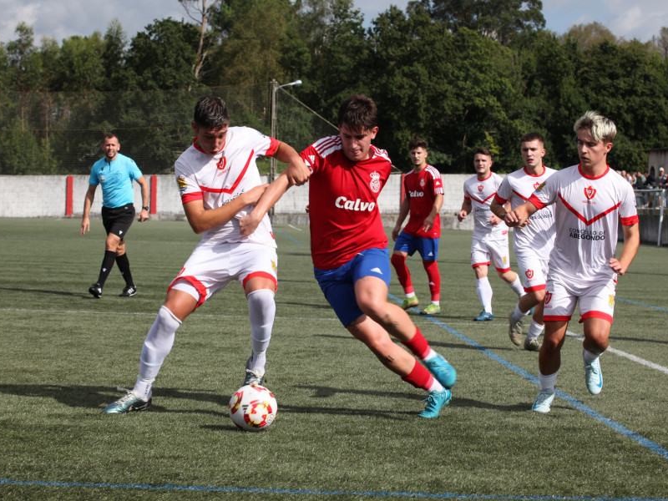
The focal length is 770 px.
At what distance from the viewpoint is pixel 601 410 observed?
16.8ft

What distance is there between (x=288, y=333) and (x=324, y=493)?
4607 millimetres

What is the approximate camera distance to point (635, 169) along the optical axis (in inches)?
2302

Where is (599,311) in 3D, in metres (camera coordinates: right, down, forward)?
(1.72, 0.40, 5.05)

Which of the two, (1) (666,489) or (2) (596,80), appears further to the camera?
(2) (596,80)

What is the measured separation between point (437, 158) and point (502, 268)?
51.1 meters

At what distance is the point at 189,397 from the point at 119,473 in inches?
63.2

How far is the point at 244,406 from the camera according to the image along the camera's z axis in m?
4.49

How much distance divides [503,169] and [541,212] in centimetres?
5269

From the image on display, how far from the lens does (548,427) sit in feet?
15.4

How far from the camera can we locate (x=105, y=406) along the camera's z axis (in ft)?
16.2

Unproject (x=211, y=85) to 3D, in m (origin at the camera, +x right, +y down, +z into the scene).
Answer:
(-10.89, -14.68, 68.82)

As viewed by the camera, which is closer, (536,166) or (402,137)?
(536,166)

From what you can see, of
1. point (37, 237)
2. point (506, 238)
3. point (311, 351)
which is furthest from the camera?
point (37, 237)

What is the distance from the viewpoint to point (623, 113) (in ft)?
196

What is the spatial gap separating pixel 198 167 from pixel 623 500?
3.19 metres

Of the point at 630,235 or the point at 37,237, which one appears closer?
the point at 630,235

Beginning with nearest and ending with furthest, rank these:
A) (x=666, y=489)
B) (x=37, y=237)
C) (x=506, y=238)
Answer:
(x=666, y=489) < (x=506, y=238) < (x=37, y=237)

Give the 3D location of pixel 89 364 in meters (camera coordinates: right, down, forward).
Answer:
(-1.98, 0.92, 6.25)

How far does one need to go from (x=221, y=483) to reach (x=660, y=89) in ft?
210

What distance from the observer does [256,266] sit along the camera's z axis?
5089mm

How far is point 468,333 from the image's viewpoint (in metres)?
8.41

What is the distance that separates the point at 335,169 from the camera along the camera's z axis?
4.79 meters
